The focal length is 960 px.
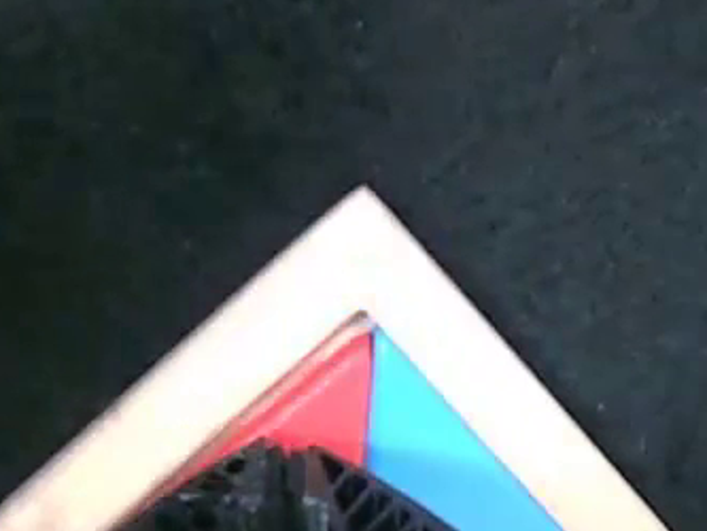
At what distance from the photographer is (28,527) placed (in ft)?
0.41

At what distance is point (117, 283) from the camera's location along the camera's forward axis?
0.12 metres

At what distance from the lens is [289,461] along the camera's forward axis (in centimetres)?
12.6

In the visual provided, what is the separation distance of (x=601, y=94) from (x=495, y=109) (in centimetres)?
1.3

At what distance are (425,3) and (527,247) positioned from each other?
3.3 centimetres

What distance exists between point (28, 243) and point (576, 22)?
0.238ft

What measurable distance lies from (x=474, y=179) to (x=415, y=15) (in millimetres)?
21

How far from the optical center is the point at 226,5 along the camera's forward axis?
0.12m

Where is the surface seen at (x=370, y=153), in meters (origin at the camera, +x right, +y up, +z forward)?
(0.002, 0.014, 0.121)

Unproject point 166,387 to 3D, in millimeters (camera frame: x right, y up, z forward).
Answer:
(-24, -16, 122)

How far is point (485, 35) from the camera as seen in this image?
0.389 ft

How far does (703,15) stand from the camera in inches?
4.70

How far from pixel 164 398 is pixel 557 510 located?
0.180 ft

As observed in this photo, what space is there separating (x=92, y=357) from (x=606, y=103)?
73 mm

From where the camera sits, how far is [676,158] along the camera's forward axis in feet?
0.40

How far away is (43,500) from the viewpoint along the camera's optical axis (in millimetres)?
125

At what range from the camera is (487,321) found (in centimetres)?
12.7

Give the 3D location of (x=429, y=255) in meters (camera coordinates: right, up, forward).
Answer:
(0.010, 0.001, 0.124)
